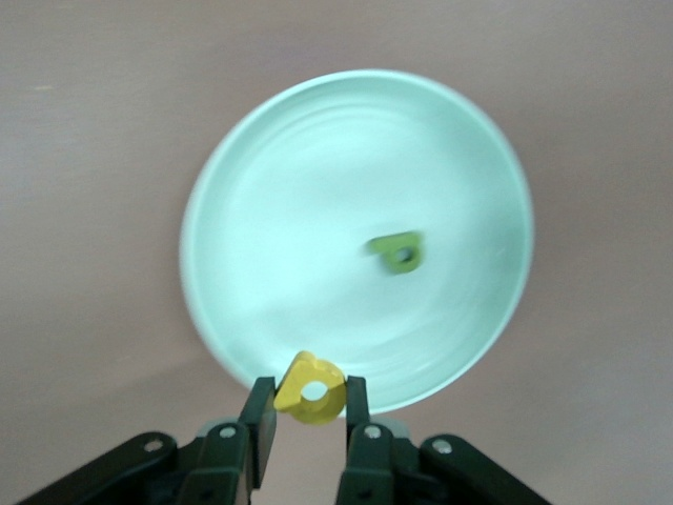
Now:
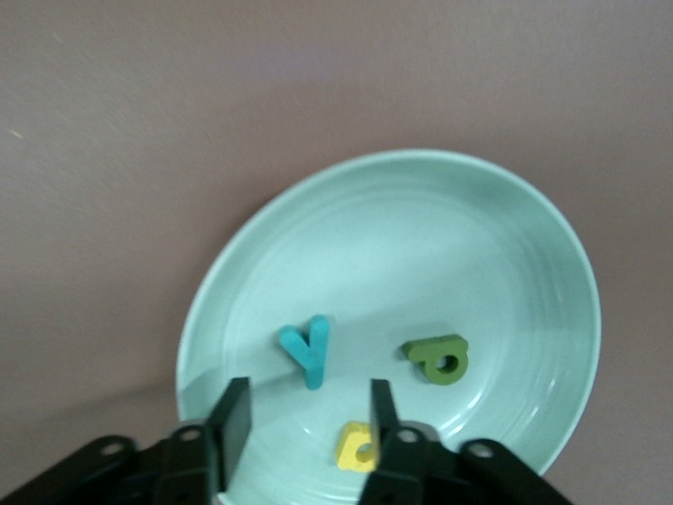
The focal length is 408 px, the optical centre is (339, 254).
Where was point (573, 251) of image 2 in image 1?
[499, 148]
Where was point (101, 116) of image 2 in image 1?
[105, 68]
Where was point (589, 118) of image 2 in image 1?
[512, 35]
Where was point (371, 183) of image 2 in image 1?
[323, 104]
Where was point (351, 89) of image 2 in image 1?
[302, 29]
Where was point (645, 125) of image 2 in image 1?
[564, 38]
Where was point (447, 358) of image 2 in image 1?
[406, 251]
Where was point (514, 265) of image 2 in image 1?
[455, 167]
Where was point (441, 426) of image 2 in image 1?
[408, 311]
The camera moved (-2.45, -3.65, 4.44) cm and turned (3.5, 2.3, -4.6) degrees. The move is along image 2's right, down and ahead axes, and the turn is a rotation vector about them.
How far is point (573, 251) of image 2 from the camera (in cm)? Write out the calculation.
Match in image 1: (499, 148)
Lens distortion: small
With the camera's turn undone = (499, 148) rotated by (-3.5, -2.3, 4.6) degrees = (485, 188)
Parallax in x = 485 − 573 = -88 px
Pixels from centre = 485 − 339 = 146 px
Depth = (focal length × move right − pixels from centre × move ahead) ÷ parallax = (408 × (-2.45) − 146 × 4.44) ÷ (-88) = (-999.6 − 648.24) ÷ (-88) = -1647.84 ÷ (-88) = 18.7 cm
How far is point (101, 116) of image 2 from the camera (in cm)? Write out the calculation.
Match in image 1: (105, 68)
Lens distortion: small
With the camera's turn undone = (105, 68) rotated by (-3.5, -2.3, 4.6) degrees = (104, 75)
Parallax in y = 75 − 116 = -41 px
Pixels from centre = 75 − 254 = -179 px
Depth = (focal length × move down − pixels from centre × move ahead) ÷ parallax = (408 × (-3.65) − (-179) × 4.44) ÷ (-41) = (-1489.2 − (-794.76)) ÷ (-41) = -694.44 ÷ (-41) = 16.9 cm
